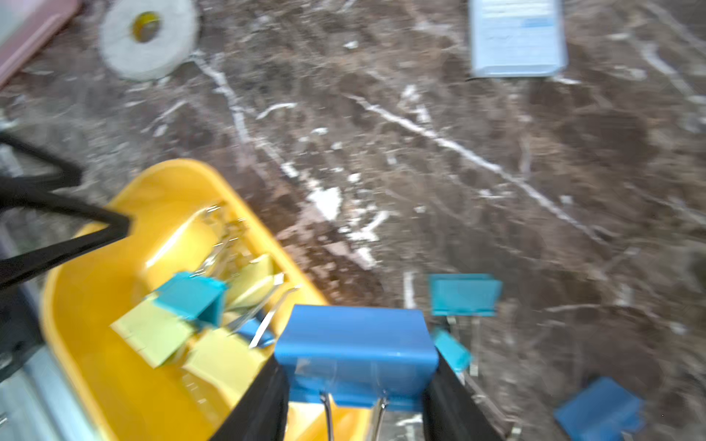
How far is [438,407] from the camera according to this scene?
2.91 inches

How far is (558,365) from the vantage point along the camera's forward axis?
0.677 ft

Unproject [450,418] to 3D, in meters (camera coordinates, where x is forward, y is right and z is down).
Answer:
(0.066, 0.027, 0.049)

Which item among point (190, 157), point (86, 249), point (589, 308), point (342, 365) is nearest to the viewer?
point (342, 365)

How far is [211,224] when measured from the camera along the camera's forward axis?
250 millimetres

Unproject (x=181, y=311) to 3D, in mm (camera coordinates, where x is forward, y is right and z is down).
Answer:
(187, -127, 63)

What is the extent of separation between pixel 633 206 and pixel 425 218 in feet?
0.603

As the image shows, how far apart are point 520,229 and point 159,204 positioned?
0.326m

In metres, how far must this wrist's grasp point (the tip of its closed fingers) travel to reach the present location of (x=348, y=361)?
0.016

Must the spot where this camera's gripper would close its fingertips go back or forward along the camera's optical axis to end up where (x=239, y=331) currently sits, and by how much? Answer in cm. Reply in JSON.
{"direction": "forward", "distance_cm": 11.1}

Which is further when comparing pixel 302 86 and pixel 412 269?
pixel 302 86

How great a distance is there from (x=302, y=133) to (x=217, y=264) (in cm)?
15.0

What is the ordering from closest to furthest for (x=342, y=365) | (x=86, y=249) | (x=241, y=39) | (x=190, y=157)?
(x=342, y=365), (x=86, y=249), (x=190, y=157), (x=241, y=39)

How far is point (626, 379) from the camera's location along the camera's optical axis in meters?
0.201

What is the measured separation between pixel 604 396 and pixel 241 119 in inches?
15.67

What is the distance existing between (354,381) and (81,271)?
0.248m

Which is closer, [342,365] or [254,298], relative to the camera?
[342,365]

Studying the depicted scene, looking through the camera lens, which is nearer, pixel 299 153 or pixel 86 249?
pixel 86 249

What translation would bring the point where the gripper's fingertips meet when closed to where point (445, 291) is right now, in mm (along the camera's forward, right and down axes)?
(110, 79, 4)

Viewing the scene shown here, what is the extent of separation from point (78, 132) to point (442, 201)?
41.6 cm

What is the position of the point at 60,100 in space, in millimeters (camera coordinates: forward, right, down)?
(297, -349, -136)

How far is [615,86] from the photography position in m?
0.243

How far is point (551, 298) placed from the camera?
0.215 metres

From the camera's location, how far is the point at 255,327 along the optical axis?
207 millimetres

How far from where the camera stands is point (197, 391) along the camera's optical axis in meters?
0.219

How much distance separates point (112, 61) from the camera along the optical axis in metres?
0.289

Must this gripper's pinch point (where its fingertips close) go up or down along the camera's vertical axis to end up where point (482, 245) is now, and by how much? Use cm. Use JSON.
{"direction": "up", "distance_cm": 2.9}
